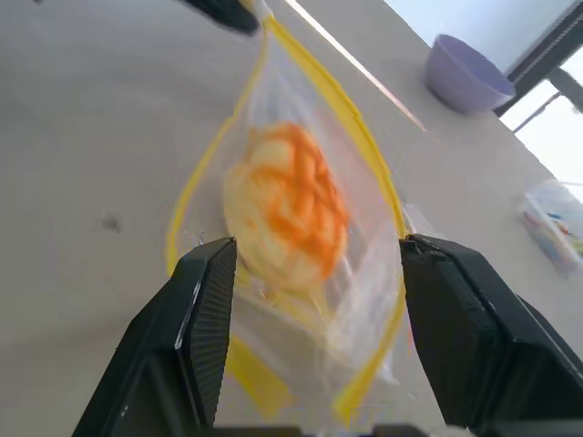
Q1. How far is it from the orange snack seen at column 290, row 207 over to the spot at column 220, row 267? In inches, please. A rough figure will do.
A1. 3

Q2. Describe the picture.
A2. A clear bag with yellow edges, holding an orange and white item, is in front of two black gripper fingers over a grey surface, with a purple bowl in the background.

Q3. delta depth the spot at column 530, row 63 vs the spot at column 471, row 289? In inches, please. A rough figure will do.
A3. 28

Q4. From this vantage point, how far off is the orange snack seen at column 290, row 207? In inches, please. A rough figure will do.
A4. 7

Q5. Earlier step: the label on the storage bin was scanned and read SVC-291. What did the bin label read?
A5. The bin label read SVC-291.

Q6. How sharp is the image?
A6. Somewhat blurry

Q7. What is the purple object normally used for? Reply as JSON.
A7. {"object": "bowl", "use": "holding food or small items"}

